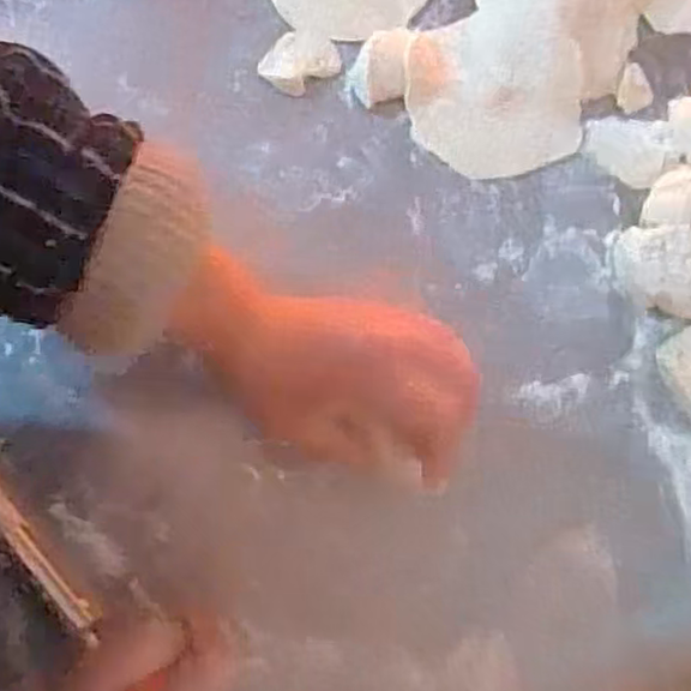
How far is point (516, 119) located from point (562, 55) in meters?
0.053

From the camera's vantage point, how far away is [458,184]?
0.512 m

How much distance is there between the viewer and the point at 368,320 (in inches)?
14.51

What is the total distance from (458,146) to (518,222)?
0.199 feet

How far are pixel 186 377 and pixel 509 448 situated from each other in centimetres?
19.3

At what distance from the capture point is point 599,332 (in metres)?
0.502

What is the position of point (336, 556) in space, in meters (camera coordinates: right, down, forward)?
(-0.006, 0.117, 0.458)

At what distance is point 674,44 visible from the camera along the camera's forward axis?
54.6 cm

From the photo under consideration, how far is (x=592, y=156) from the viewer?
0.522 metres

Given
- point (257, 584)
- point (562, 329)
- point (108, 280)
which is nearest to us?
point (108, 280)

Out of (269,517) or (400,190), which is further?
(400,190)

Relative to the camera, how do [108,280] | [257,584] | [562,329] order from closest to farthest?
1. [108,280]
2. [257,584]
3. [562,329]

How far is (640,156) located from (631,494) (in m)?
0.209

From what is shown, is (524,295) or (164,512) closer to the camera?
(164,512)

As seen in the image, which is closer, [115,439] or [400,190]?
[115,439]

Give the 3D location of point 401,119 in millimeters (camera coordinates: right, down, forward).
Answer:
(35, -144, 512)

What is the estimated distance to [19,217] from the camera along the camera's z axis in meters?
0.312

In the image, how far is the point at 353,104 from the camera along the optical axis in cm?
51.0

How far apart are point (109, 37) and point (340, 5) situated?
15.1 cm

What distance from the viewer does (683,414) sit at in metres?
0.487

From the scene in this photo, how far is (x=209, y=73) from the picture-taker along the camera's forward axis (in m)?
0.507

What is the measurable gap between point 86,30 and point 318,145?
0.168 meters

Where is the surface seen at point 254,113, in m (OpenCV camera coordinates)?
(-0.058, -0.148, 0.506)
